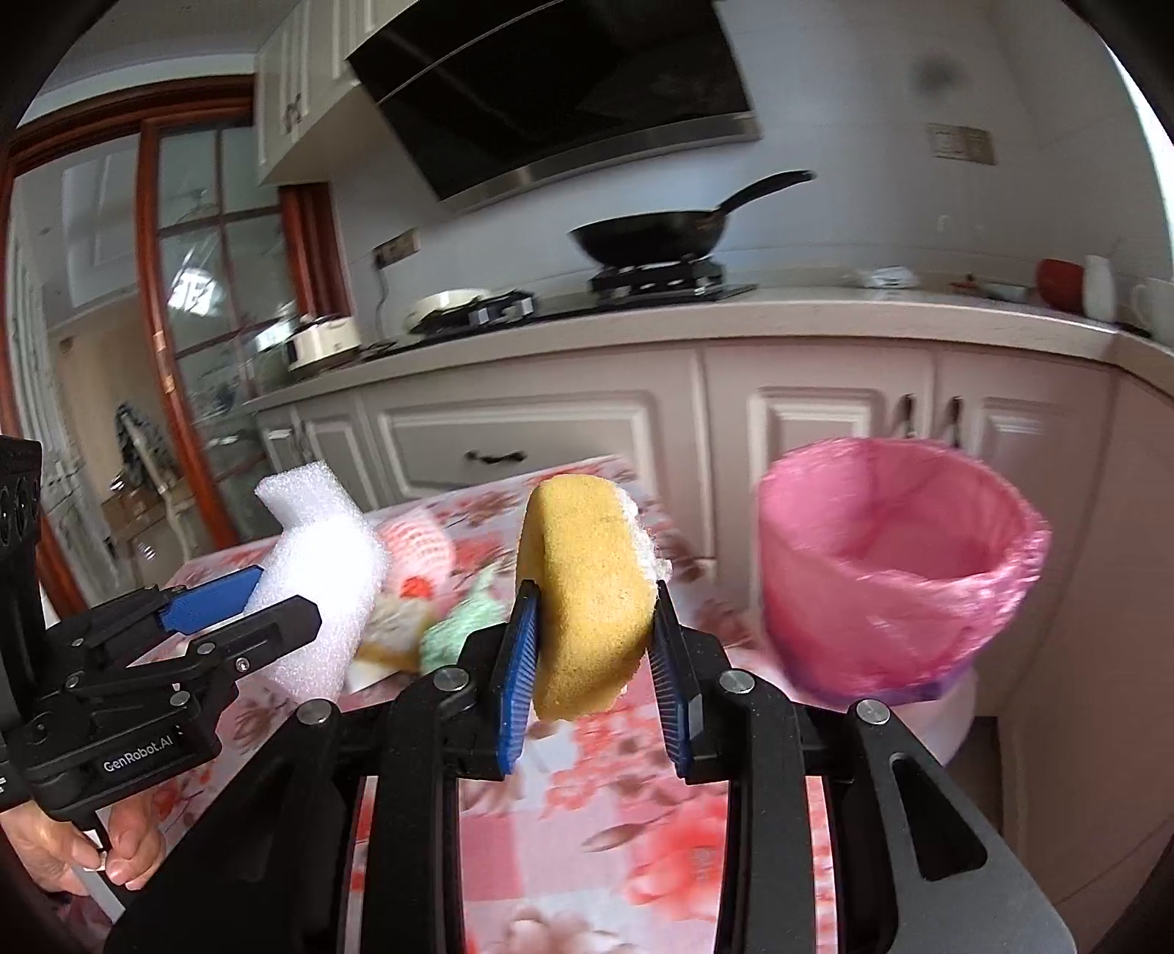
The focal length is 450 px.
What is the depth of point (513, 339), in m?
0.616
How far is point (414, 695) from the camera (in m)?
0.071
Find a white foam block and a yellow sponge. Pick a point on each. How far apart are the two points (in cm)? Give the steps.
White foam block: at (328, 558), depth ~ 16.4 cm
Yellow sponge: at (577, 548), depth ~ 11.5 cm
Difference in the image plane ~ 10.6 cm
Depth difference = 16.4 - 11.5 = 4.9 cm
Total distance = sqrt(difference in the image plane**2 + depth difference**2) = sqrt(10.6**2 + 4.9**2) = 11.7 cm
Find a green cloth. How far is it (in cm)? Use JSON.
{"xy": [442, 643], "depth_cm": 25.2}
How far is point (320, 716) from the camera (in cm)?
6.3
